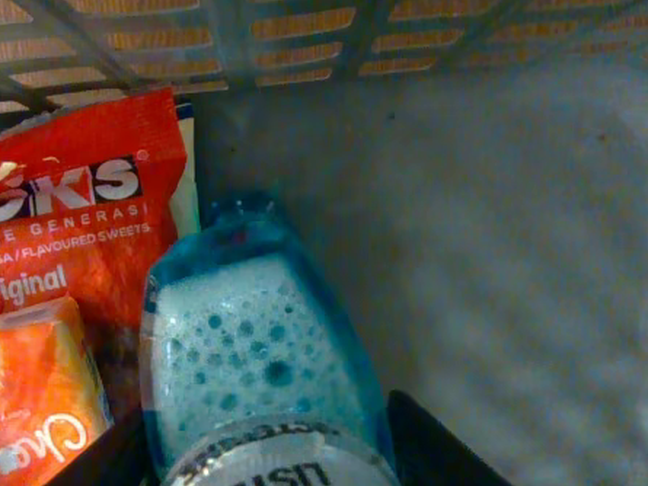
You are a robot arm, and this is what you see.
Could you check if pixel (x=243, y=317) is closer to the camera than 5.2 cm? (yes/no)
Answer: No.
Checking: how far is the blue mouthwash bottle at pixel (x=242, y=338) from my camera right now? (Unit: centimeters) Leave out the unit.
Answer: 8.2
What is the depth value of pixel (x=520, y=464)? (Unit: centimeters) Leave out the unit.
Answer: 20.3
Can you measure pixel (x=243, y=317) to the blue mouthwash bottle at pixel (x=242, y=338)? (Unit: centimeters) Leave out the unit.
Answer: 0.4
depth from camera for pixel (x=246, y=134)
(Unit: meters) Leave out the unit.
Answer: 0.171
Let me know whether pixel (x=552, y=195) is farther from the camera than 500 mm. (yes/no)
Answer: No.
